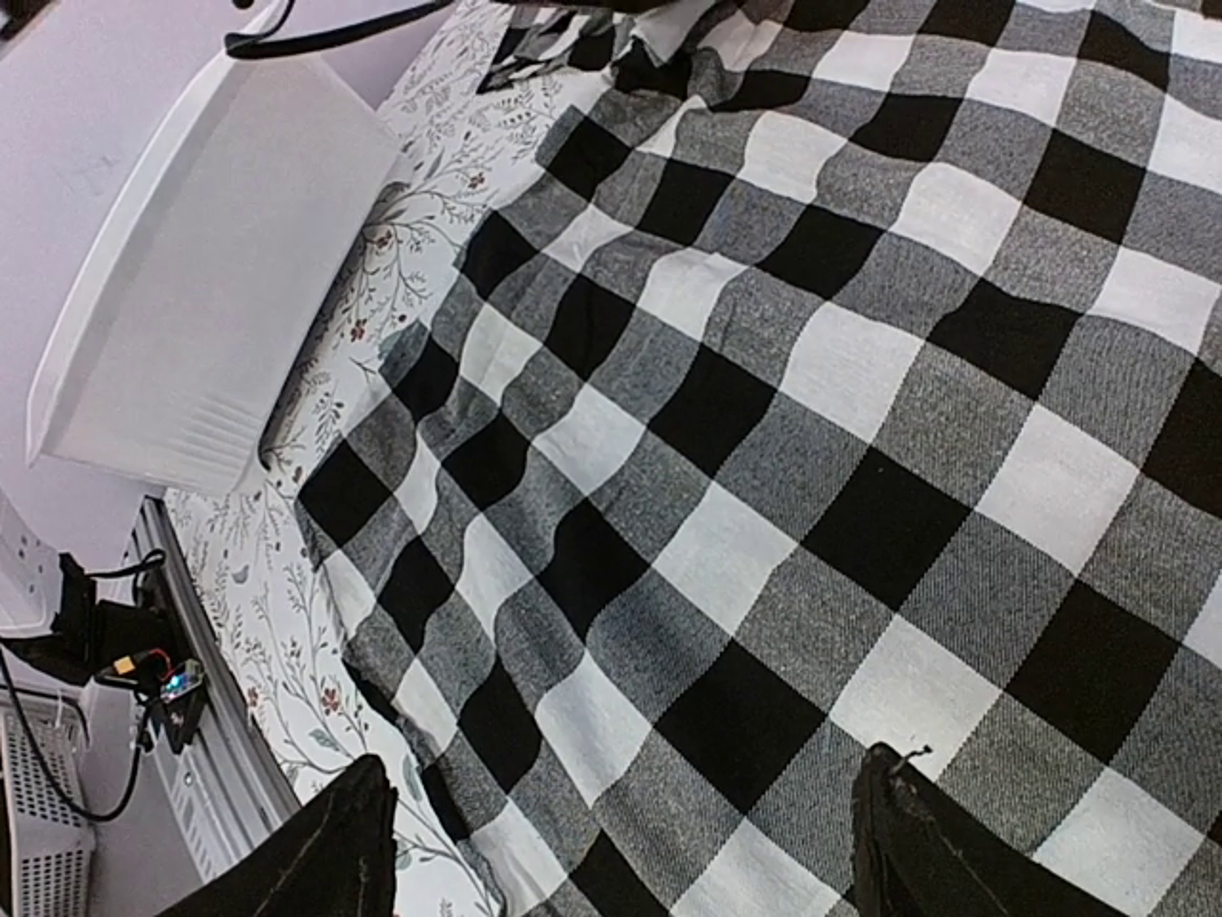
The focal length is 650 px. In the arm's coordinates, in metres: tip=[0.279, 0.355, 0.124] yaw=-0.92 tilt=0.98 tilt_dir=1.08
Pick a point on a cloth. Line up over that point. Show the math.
Cloth: at (791, 447)
Going straight down, the gripper lands at: (810, 748)
Gap right in the picture ≈ 0.004 m
Gap up in the picture ≈ 0.098 m
Picture right, in the arm's axes = (cos(yaw), sin(yaw)) = (cos(-0.92), sin(-0.92)) = (0.606, -0.796)
Picture up, in the arm's axes = (-sin(yaw), cos(yaw)) = (0.796, 0.606)
Move = gap right × picture right + gap up × picture up = 0.004 × (0.606, -0.796) + 0.098 × (0.796, 0.606) = (0.080, 0.056) m
New position = tip + move = (0.279, 0.355) + (0.080, 0.056) = (0.359, 0.411) m
Distance to move = √(0.080² + 0.056²) = 0.098 m
Already lined up (within 0.02 m)? 0.098 ≥ 0.02, so no
